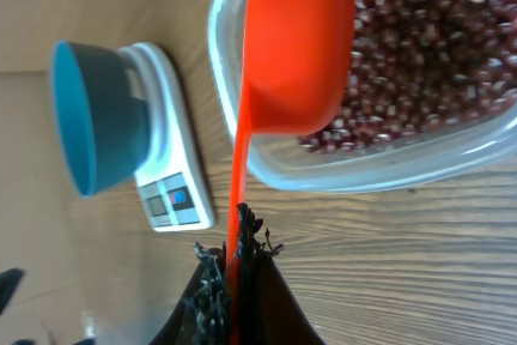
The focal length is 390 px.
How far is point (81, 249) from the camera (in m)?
1.020
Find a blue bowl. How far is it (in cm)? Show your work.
Position in the image: (101, 115)
Endpoints: (91, 46), (112, 185)
Apparent size = sqrt((112 - 91)^2 + (185 - 46)^2) = 141 px
Actual size: about 13.7 cm
Distance from the camera = focal length * actual size / apparent size = 390 * 13.7 / 141 = 37.9 cm
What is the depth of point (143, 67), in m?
0.397
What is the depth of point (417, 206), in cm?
20.9
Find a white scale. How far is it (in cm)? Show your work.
Position in the image: (172, 191)
Endpoints: (135, 45), (183, 231)
Apparent size = sqrt((183 - 135)^2 + (231 - 45)^2) = 192 px
Actual size: about 20.9 cm
Distance from the camera = focal length * actual size / apparent size = 390 * 20.9 / 192 = 42.5 cm
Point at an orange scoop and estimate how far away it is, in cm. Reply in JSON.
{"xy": [300, 5], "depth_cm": 10.3}
